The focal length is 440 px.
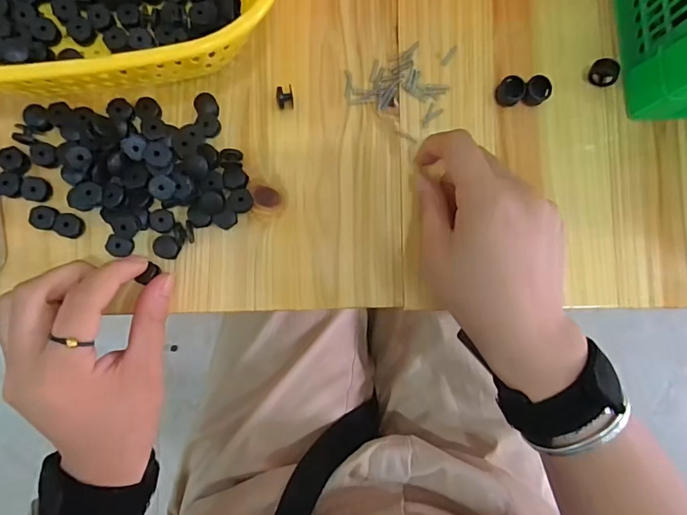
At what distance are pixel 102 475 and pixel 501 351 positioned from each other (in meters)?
0.22

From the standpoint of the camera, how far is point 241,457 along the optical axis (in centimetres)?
36.1

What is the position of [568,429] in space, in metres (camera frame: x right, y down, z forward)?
(0.115, 0.088, 0.227)

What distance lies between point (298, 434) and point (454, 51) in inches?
12.48

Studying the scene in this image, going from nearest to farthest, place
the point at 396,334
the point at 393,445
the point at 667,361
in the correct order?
the point at 393,445
the point at 396,334
the point at 667,361

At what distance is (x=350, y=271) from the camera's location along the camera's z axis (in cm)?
27.2

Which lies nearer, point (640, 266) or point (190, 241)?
point (190, 241)

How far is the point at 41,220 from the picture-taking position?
24.5cm

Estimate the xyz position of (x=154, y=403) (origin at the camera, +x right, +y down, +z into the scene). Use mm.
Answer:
(-106, 82, 249)

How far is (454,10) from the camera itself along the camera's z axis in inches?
11.52

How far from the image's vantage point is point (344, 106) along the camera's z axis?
11.01 inches

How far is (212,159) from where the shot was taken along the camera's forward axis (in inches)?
10.10

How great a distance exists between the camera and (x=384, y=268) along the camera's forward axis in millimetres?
275

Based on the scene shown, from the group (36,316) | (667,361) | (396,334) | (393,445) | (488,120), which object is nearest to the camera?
(36,316)

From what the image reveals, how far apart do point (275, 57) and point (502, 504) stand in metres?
0.36

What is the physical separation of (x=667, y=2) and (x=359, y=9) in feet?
0.62

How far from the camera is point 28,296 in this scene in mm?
212

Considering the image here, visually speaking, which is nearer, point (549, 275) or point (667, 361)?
point (549, 275)

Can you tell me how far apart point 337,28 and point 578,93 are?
166 mm

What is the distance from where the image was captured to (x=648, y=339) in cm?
109.6

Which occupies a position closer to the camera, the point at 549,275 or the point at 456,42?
the point at 549,275

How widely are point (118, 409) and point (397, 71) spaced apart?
10.13 inches

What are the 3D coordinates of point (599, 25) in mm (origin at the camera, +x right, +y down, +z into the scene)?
(175, -159, 303)
